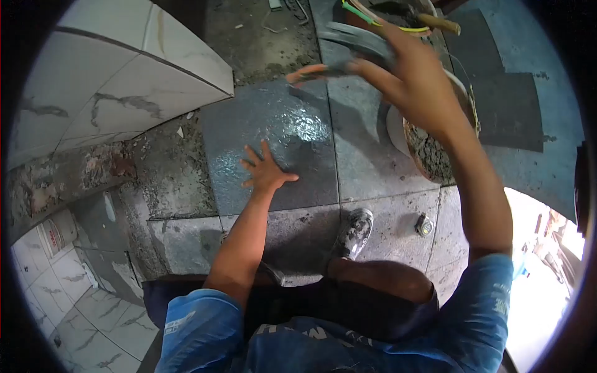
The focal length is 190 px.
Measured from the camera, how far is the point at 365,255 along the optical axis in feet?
2.094

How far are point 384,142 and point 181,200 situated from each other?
0.750 meters

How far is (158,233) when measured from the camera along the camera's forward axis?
0.644 metres

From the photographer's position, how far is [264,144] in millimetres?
523

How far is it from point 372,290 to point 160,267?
0.897 meters

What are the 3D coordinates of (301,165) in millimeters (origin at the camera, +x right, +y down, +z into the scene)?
(8, -73, 560)

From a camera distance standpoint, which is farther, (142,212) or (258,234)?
(142,212)

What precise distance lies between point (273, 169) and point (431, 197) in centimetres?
56.9

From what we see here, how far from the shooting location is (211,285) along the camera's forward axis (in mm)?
267

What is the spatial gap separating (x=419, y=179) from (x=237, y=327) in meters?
0.652

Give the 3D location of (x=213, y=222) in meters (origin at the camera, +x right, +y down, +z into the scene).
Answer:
(-0.297, 0.113, 0.617)

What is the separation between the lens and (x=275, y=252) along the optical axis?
0.642 meters

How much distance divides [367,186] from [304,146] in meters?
0.230

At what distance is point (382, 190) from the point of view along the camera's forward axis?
575 millimetres

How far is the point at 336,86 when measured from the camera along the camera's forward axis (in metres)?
0.498

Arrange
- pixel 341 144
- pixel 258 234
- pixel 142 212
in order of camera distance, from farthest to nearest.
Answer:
pixel 142 212
pixel 341 144
pixel 258 234

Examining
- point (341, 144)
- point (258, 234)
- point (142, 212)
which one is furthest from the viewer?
point (142, 212)

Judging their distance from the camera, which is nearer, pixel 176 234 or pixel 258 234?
pixel 258 234

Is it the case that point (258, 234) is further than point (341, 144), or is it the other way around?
point (341, 144)

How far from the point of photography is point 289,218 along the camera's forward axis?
60.6cm

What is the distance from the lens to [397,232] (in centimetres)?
61.3

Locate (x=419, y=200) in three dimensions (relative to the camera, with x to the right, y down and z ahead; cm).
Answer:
(43.2, 3.6, 58.3)

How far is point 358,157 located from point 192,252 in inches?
27.91
